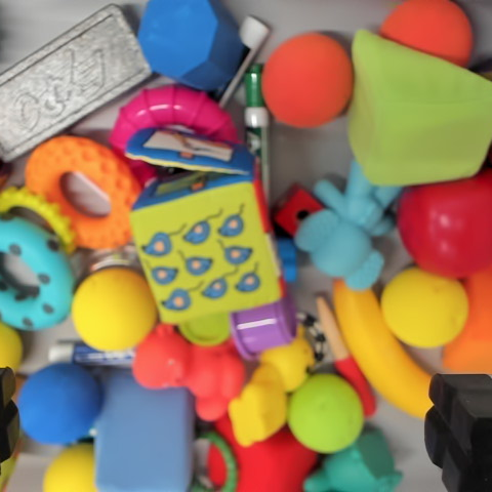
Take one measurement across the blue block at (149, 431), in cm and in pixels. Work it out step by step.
Actual size ~ 8.1 cm
Edge pixels: (95, 428), (194, 434)
Size in pixels = sqrt((194 - 95)**2 + (434 - 428)**2) = 99 px
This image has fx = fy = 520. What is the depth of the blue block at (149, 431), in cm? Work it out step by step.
Depth = focal length * actual size / size in pixels = 520 * 8.1 / 99 = 42.5 cm
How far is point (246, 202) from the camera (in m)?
0.291
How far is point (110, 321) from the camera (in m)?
0.369
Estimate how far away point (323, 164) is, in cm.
39.8
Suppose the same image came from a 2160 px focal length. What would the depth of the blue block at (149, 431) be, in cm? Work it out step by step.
Depth = focal length * actual size / size in pixels = 2160 * 8.1 / 99 = 176.7 cm
